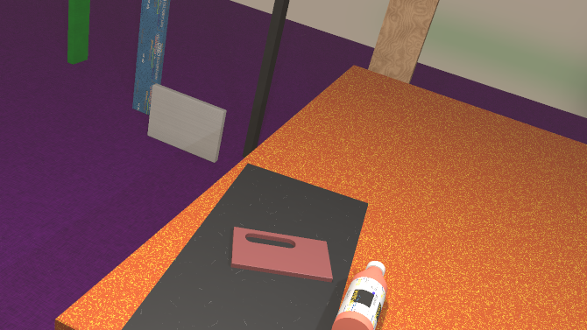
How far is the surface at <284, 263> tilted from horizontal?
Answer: Around 0 deg
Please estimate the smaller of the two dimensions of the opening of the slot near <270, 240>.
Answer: Around 0.025 metres
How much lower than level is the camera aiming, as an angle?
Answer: Around 28 deg
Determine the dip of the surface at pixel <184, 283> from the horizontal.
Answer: Around 0 deg
